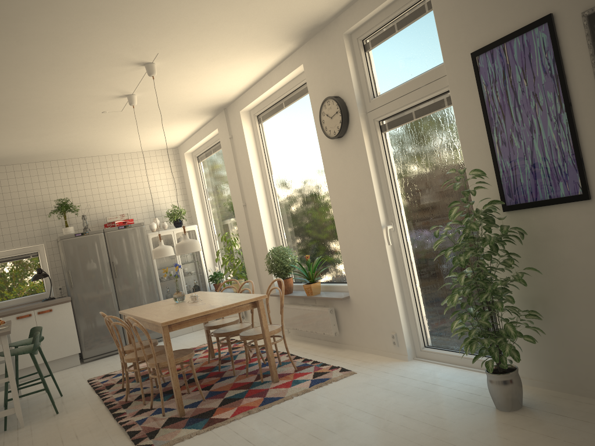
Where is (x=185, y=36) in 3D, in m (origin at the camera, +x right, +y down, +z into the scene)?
(-0.88, -1.43, 4.05)

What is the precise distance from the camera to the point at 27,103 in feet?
15.9

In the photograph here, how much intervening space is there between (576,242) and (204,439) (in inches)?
102

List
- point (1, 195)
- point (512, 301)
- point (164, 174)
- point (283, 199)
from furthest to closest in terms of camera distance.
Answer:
point (164, 174) > point (1, 195) > point (283, 199) > point (512, 301)

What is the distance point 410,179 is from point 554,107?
1.37 metres

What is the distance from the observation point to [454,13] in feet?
10.7

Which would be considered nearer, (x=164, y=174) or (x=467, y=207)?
(x=467, y=207)

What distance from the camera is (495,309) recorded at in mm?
3072

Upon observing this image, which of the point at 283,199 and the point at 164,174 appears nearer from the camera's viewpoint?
the point at 283,199

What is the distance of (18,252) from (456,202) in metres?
6.50

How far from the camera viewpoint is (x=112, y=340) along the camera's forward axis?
7.15 metres

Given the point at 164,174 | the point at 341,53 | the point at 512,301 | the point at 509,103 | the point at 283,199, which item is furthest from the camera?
the point at 164,174

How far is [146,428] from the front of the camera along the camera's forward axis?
12.5ft

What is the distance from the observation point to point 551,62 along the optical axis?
9.00ft

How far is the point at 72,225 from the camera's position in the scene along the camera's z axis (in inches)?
297

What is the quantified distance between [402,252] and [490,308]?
4.02 ft

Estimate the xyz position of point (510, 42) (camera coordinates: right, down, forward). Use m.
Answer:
(1.21, -1.00, 2.93)

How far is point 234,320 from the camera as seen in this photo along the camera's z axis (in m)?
5.45

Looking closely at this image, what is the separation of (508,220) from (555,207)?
1.07 ft

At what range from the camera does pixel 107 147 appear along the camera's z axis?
24.1 feet

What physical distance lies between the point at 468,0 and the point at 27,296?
6.86m

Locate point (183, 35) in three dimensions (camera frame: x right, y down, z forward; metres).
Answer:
(-0.89, -1.43, 4.00)

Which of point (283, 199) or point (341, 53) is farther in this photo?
point (283, 199)
